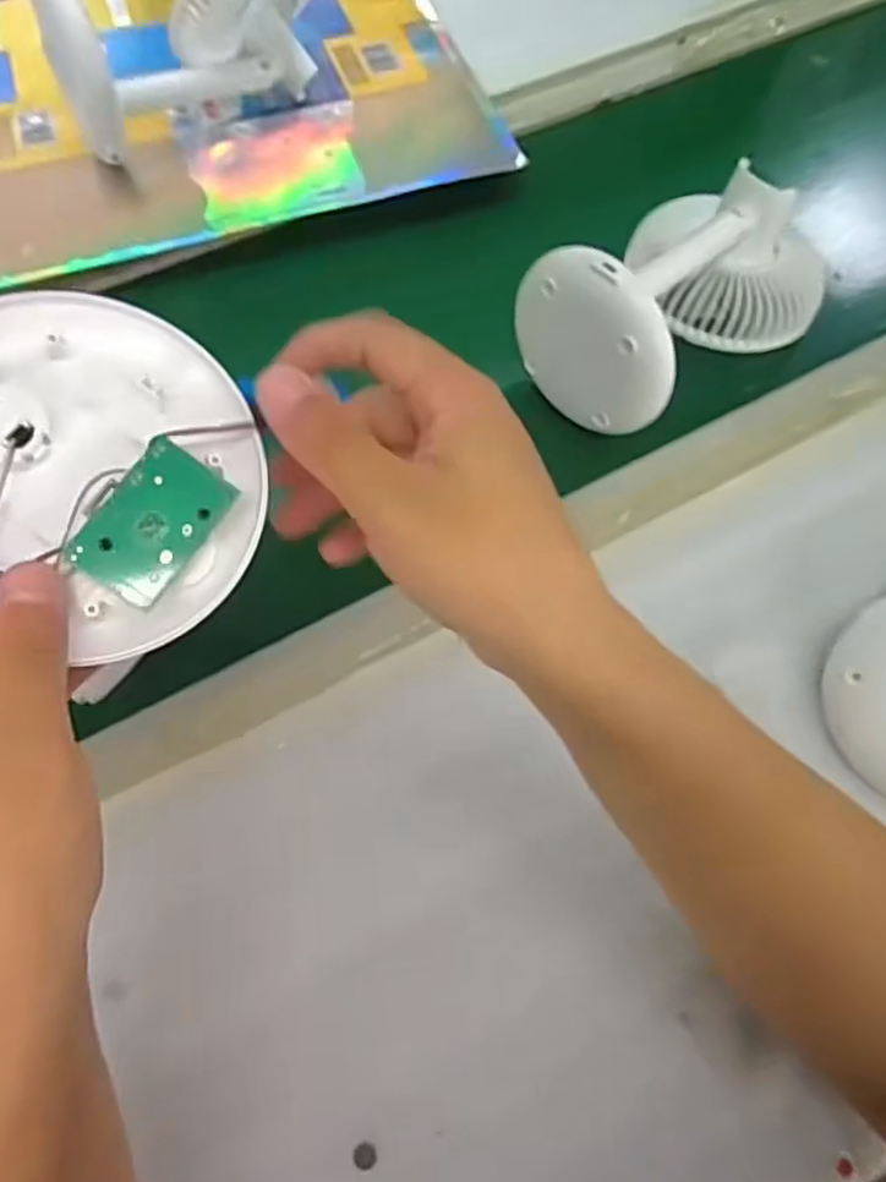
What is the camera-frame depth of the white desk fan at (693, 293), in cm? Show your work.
Edge pixels: (527, 373), (808, 239)
Physical size across the line of sight: about 18.9 cm
Size in pixels = sqrt((808 - 527)^2 + (373 - 239)^2) = 311 px
Focal length: about 760 px
Depth = focal length * physical size / size in pixels = 760 * 18.9 / 311 = 46.2 cm
